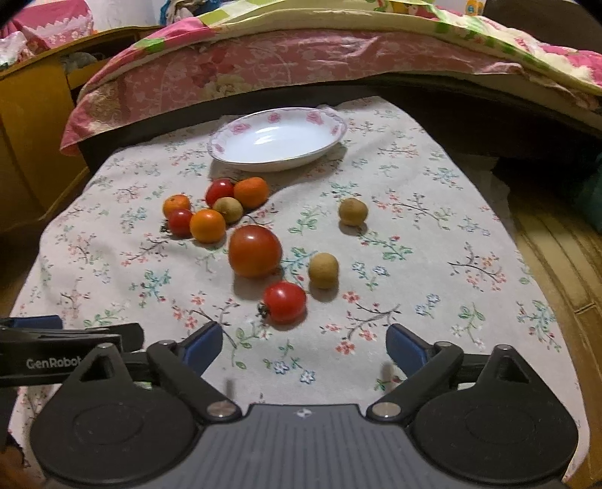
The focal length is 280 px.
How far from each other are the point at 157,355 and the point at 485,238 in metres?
0.279

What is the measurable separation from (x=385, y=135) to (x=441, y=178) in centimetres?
11.4

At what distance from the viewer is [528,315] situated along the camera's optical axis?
17.6 cm

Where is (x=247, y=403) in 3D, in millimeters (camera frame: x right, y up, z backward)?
(-37, -91, -160)

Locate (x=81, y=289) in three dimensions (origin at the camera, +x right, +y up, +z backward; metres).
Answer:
(-0.223, -0.028, -0.213)

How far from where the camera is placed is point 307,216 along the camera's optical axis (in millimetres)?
274

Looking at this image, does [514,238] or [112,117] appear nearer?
[112,117]

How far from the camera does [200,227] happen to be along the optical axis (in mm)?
246

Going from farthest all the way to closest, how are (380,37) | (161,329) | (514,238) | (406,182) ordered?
(514,238) > (380,37) > (406,182) > (161,329)

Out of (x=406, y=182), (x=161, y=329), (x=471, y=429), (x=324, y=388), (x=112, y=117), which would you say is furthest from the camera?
(x=112, y=117)

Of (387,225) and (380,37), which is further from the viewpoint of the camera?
(380,37)

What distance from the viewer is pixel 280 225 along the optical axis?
27.0 cm

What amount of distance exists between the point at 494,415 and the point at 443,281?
17.9 cm

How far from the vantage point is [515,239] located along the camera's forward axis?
1.961 feet

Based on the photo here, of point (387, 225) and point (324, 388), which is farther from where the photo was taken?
point (387, 225)

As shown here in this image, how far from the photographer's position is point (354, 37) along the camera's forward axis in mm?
384

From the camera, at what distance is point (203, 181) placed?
13.34 inches

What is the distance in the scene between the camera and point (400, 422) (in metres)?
0.054

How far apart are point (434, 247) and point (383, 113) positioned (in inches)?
12.76

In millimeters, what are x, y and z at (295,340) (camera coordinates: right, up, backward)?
(-6, -53, -185)

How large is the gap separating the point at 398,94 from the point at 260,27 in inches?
11.46

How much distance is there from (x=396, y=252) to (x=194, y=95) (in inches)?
17.68

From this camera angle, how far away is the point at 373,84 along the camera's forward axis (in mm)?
439
